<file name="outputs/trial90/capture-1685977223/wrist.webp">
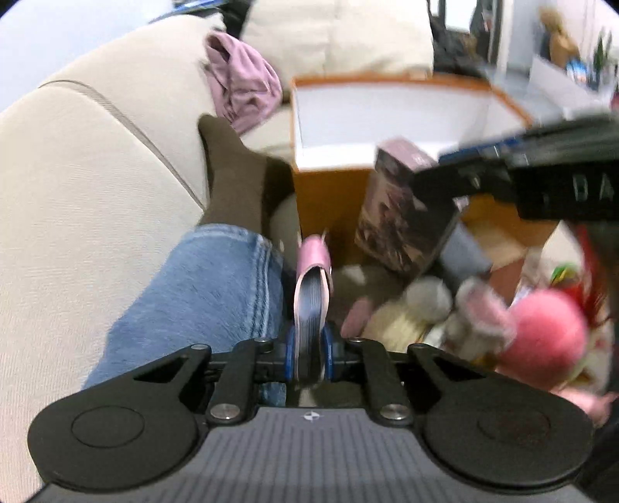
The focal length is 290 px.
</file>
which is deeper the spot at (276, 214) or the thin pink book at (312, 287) The spot at (276, 214) is more distant.
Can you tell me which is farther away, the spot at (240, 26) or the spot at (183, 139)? The spot at (240, 26) is deeper.
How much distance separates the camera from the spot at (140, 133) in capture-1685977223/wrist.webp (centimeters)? Close to 29.7 cm.
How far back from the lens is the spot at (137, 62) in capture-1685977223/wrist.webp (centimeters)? The spot at (137, 62) in capture-1685977223/wrist.webp sits about 31.1 cm away.
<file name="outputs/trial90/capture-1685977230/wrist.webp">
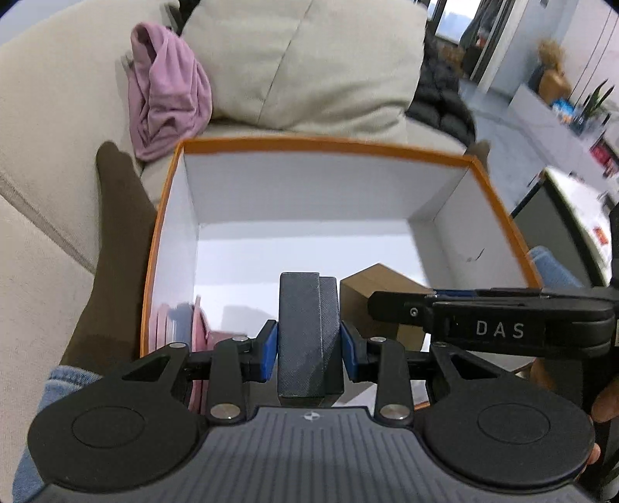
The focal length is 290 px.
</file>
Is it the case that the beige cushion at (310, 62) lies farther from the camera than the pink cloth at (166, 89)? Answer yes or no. Yes
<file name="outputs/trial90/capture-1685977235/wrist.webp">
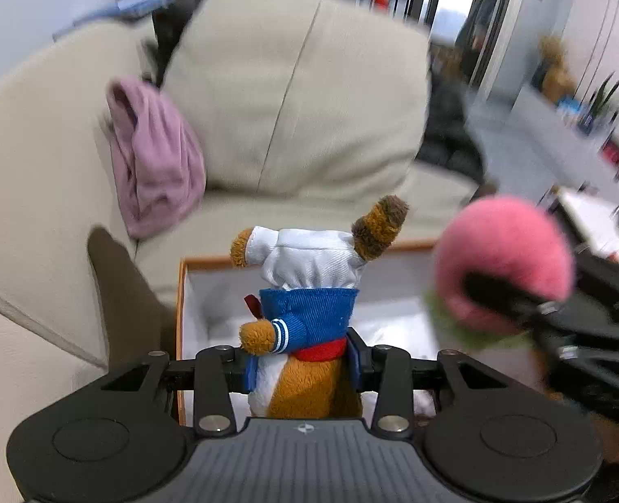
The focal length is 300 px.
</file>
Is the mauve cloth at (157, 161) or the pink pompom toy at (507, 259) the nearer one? The pink pompom toy sits closer.
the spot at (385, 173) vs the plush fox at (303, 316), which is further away The spot at (385, 173) sits farther back.
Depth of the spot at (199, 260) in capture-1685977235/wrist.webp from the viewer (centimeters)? It's about 21.9 cm away.
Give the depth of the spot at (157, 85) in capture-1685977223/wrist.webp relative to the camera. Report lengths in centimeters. About 33.8 cm from the camera.
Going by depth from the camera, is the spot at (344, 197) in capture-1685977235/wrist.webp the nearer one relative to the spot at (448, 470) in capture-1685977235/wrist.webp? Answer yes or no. No
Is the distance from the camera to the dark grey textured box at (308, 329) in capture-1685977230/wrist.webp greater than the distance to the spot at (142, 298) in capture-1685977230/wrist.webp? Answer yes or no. No
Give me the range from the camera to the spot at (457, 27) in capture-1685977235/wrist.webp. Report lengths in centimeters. Its depth is about 245.8 cm.
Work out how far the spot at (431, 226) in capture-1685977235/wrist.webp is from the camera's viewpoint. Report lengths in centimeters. That's 43.6 cm.
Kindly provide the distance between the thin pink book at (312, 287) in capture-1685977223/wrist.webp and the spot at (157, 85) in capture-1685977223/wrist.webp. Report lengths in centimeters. It comes to 40.9 cm.
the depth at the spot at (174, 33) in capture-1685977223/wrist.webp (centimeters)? 41.4 cm, roughly.
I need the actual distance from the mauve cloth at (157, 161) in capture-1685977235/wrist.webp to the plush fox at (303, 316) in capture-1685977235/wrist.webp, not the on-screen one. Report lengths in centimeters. They're about 31.2 cm apart.
